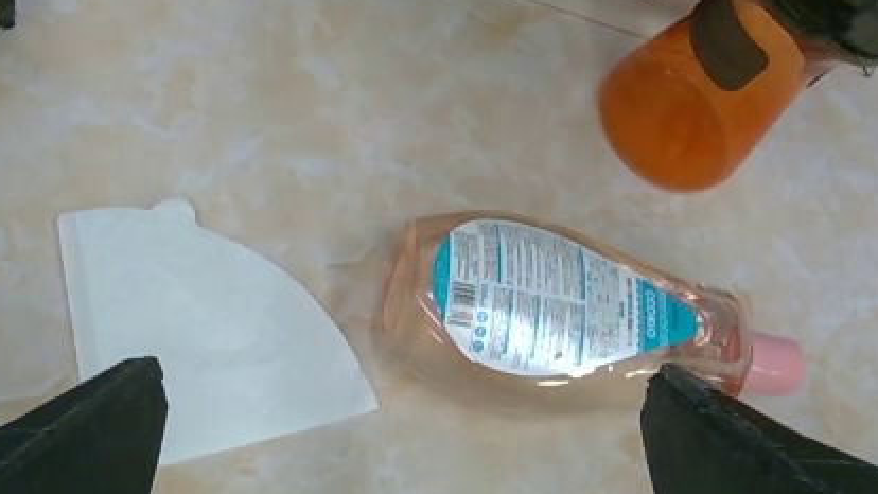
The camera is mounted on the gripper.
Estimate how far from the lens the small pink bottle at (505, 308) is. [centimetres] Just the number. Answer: 34.4
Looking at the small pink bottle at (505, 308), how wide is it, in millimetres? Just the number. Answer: 74
